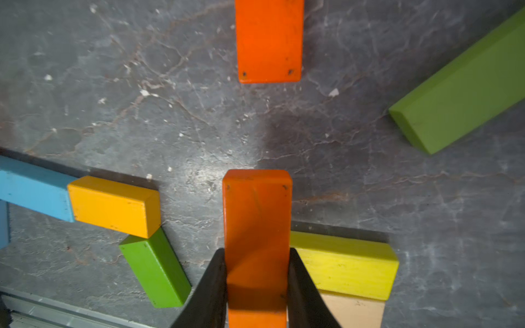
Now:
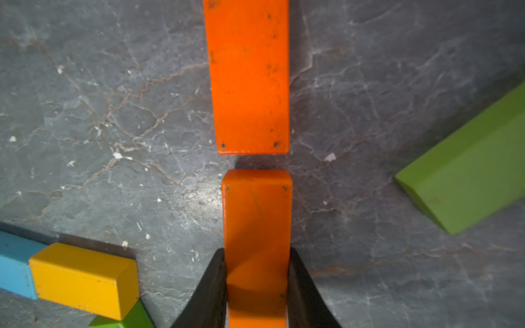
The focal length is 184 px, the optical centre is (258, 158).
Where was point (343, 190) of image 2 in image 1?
[343, 123]
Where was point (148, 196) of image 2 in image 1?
[171, 131]
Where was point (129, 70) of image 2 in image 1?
[157, 10]
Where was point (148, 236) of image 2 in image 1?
[170, 169]
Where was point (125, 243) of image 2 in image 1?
[149, 176]
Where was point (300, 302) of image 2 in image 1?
on the gripper
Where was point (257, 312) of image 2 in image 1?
moved
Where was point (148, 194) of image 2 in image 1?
[171, 129]
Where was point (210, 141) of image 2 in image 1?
[228, 78]
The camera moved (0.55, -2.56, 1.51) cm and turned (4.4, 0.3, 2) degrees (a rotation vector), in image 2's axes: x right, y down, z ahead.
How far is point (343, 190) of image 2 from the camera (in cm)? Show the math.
Same point in image 1: (343, 123)
Lens distortion: small
Without the rotation = (343, 123) rotated by (-4.4, -0.3, -2) degrees = (340, 135)
Disparity in y = 135 - 190 = -55 px
Pixels from centre = 135 - 158 = -23 px
Depth = (focal length * move down - pixels from centre * move ahead) / disparity = (184 * (-2.56) - (-23) * 1.51) / (-55) = (-471.04 - (-34.73)) / (-55) = -436.31 / (-55) = 7.9 cm
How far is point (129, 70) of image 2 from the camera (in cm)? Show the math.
Same point in image 1: (157, 10)
Lens distortion: small, but non-square pixels can throw off triangulation
Depth by eye ~ 9.0 cm
